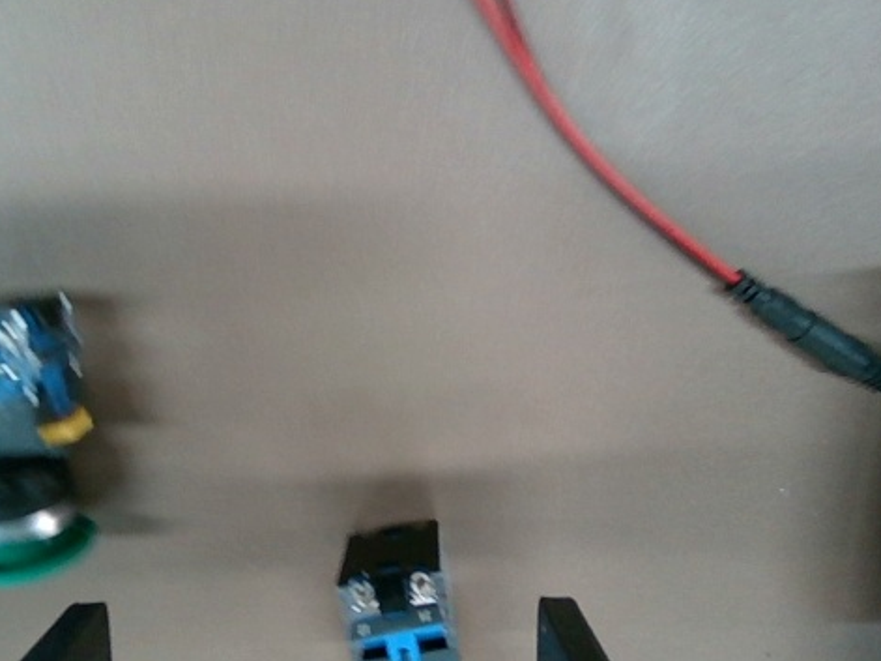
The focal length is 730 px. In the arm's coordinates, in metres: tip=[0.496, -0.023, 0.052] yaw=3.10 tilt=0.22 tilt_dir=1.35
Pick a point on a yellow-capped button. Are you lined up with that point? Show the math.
Yellow-capped button: at (406, 658)
Spot straight below the gripper: (349, 479)
Offset right in the image ≈ 0.018 m
Offset up in the image ≈ -0.038 m
Image right, in the arm's axes = (cos(yaw), sin(yaw)) = (cos(3.10), sin(3.10)) = (-0.999, 0.042)
Image up, in the arm's axes = (-sin(yaw), cos(yaw)) = (-0.042, -0.999)
Move = offset right × image right + offset up × image up = 0.018 × (-0.999, 0.042) + (-0.038) × (-0.042, -0.999) = (-0.016, 0.039) m
Goal = tip + move = (0.496, -0.023) + (-0.016, 0.039) = (0.480, 0.016) m
Length of the move = √((-0.016)² + 0.039²) = 0.042 m
Lined up (within 0.02 m)? 0.042 ≥ 0.02, so no
